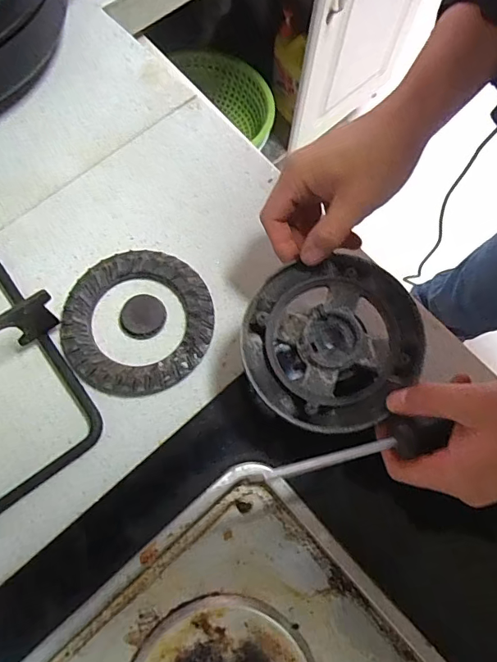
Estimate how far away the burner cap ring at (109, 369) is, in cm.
38.2
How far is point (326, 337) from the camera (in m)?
0.311
